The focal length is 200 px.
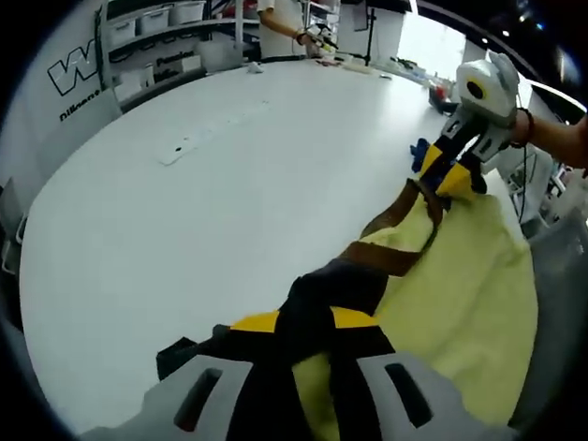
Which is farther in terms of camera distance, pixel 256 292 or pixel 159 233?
pixel 159 233

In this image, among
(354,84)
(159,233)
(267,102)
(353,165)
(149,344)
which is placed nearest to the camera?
(149,344)

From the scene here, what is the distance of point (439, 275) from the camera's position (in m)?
0.13

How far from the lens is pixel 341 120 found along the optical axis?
322 mm

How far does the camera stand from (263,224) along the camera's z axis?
0.17 m

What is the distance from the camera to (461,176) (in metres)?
0.15

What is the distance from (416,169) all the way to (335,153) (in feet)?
0.39

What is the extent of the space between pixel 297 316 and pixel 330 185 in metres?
0.14

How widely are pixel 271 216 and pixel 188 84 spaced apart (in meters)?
0.83

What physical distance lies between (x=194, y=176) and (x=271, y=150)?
10.2 cm

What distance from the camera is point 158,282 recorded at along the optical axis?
0.13m

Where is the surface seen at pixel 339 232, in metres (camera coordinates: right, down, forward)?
(0.039, 0.010, 0.167)

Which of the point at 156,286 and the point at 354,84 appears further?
the point at 354,84

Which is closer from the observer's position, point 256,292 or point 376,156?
point 256,292

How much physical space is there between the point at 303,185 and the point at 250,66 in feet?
2.63

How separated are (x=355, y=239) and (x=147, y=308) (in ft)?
0.60

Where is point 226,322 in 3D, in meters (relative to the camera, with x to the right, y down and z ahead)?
(-0.046, 0.069, 0.116)

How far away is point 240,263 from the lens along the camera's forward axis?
14.5 cm

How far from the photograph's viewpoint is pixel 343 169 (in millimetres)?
223

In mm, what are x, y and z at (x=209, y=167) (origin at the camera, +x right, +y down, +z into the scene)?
(-103, -65, 220)

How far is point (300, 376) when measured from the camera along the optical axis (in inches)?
3.34

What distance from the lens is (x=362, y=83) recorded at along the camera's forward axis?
61.5 centimetres

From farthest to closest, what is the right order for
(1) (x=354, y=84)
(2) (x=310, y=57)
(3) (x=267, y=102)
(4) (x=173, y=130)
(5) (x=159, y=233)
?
(2) (x=310, y=57) > (1) (x=354, y=84) > (3) (x=267, y=102) > (4) (x=173, y=130) > (5) (x=159, y=233)
